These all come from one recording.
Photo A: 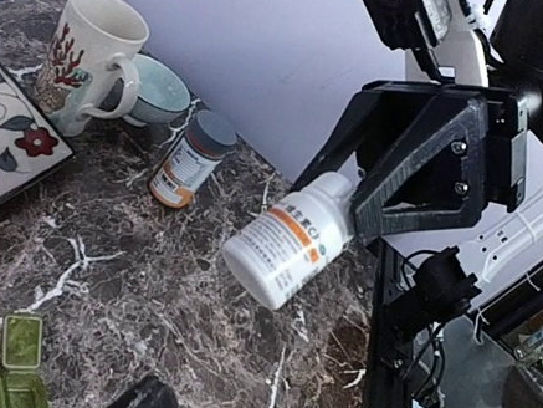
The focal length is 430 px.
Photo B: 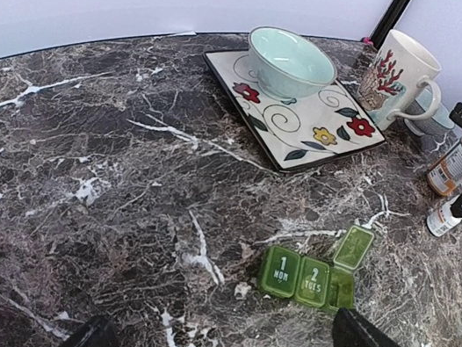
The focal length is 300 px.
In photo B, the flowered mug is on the right.
